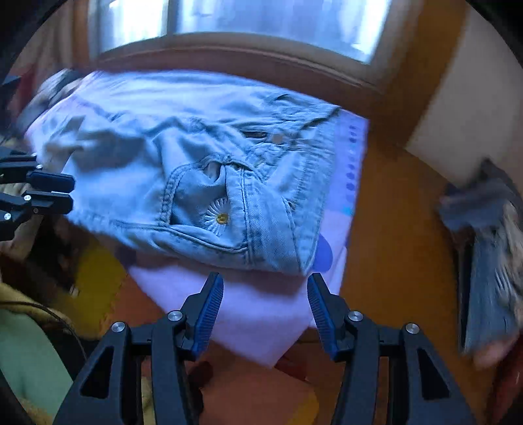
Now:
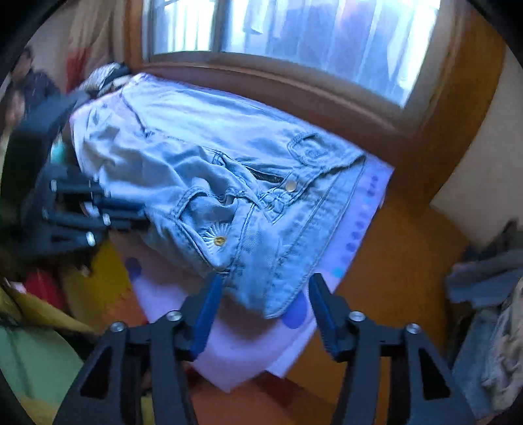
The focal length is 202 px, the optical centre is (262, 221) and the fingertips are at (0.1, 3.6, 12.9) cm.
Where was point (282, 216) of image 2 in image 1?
[277, 168]
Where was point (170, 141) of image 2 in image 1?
[141, 117]
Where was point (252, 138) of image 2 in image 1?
[224, 103]
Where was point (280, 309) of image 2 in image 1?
[311, 258]
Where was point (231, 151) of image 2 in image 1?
[208, 116]
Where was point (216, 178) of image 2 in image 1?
[196, 146]
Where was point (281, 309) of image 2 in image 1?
[312, 258]
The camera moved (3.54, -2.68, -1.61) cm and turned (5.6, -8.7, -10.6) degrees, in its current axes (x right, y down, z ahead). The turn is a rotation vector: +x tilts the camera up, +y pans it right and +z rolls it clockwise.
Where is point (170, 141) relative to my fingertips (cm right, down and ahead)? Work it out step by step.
Same point in image 1: (141, 117)
Lens distortion: too large to triangulate
Depth by eye ≈ 26.3 cm
Right of the camera ≈ -13.8 cm
Down from the camera ≈ -12.0 cm
Offset = (right, down, depth) - fingertips = (-13.8, -12.0, 26.3) - (0.1, 3.6, 12.9) = (-13.9, -15.6, 13.4) cm
Would the fingertips close on that exact spot? no
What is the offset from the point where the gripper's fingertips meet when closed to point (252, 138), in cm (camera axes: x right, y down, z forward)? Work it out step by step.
Same point in image 1: (224, 103)
Lens distortion: significant, but it mostly cancels in the depth
Without the rotation = (224, 103) rotated by (-5.6, 8.7, 10.6) degrees = (275, 127)
Parallax in x = 275 - 252 = 23 px
Pixels from centre = 275 - 262 = 13 px
Depth = (focal length * move right - pixels from centre * move ahead) / parallax = (202 * 3.54 - 13 * (-1.61)) / 23 = (715.08 - (-20.93)) / 23 = 736.01 / 23 = 32.0 cm
Right of the camera ≈ -1.8 cm
Down from the camera ≈ -14.0 cm
Offset = (right, down, depth) - fingertips = (-1.8, -14.0, 32.0) - (0.1, 3.6, 12.9) = (-1.9, -17.6, 19.1) cm
Would the fingertips close on that exact spot? no
